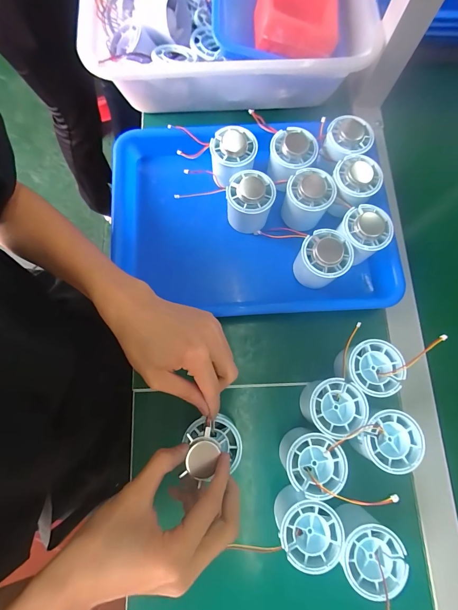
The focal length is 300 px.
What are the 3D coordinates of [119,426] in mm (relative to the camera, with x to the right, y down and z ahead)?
(-142, 157, 386)

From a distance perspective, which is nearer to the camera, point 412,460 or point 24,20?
point 412,460

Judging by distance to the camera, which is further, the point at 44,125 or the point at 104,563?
the point at 44,125

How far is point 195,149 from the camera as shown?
38.9cm

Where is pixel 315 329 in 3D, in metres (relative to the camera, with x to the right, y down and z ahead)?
(0.110, 0.031, 0.377)

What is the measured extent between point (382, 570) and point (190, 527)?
0.624 ft

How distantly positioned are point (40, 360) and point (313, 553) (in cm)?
30.1

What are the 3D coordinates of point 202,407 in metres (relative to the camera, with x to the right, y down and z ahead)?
(-0.023, 0.089, 0.258)

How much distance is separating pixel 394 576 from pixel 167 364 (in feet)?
0.881

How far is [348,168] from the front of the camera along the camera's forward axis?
346 mm

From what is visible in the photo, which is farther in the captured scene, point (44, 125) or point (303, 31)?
point (44, 125)

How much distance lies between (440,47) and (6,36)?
0.679 m

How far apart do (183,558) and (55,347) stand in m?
0.217

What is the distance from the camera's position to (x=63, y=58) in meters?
0.491

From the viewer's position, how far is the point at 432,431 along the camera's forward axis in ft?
1.059

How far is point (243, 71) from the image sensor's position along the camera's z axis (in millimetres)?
338

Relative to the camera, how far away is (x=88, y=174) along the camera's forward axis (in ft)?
3.065

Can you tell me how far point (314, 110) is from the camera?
0.441 meters

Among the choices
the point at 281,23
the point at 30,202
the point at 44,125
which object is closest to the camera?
the point at 30,202

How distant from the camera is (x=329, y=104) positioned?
1.417 ft

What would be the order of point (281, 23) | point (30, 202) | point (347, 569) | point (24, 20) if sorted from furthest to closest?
1. point (24, 20)
2. point (281, 23)
3. point (30, 202)
4. point (347, 569)

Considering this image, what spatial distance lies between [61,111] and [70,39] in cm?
25.5

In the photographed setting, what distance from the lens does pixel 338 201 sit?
355mm
